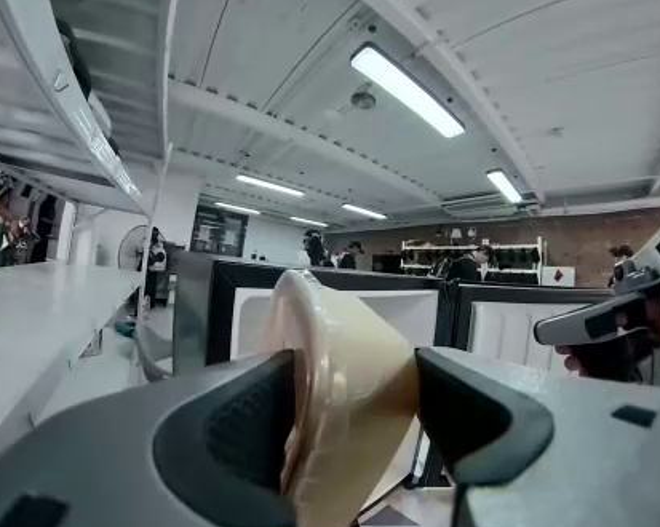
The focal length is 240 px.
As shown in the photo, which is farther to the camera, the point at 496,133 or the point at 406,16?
the point at 496,133

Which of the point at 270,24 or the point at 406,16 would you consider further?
the point at 270,24

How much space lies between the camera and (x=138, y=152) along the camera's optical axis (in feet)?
4.354

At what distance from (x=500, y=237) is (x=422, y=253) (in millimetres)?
1549

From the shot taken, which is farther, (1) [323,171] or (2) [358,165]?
(1) [323,171]

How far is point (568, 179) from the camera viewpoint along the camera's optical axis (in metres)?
2.615

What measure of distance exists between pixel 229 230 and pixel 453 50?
4788mm

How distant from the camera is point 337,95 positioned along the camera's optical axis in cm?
203.2

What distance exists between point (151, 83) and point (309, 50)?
1.420 metres

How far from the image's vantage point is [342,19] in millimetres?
1170

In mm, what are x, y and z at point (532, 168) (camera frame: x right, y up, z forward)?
(2919, 1314, 2621)

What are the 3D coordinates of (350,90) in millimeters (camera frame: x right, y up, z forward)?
(175, 1639, 1934)

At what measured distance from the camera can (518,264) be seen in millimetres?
3461

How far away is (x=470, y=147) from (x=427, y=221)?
217.4 centimetres

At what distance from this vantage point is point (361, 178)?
405.9 centimetres

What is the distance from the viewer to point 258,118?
2.475 meters

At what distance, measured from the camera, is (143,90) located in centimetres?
69.2

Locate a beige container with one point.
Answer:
(339, 392)
